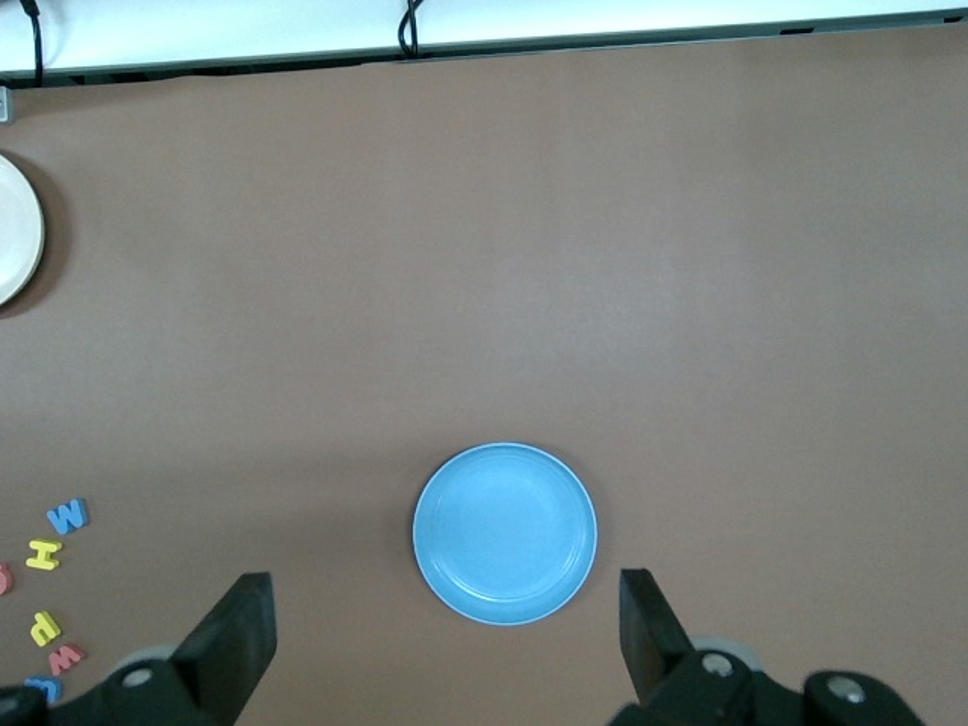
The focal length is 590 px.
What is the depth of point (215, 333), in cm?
66.2
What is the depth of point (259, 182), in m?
0.66
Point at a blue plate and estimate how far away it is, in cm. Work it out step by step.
Location: (505, 530)
Opposite edges: (413, 534), (596, 534)
Apparent size = 596 - 413 = 183 px
Physical size: about 19.7 cm
Depth = focal length * physical size / apparent size = 590 * 19.7 / 183 = 63.5 cm
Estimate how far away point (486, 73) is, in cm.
65.6
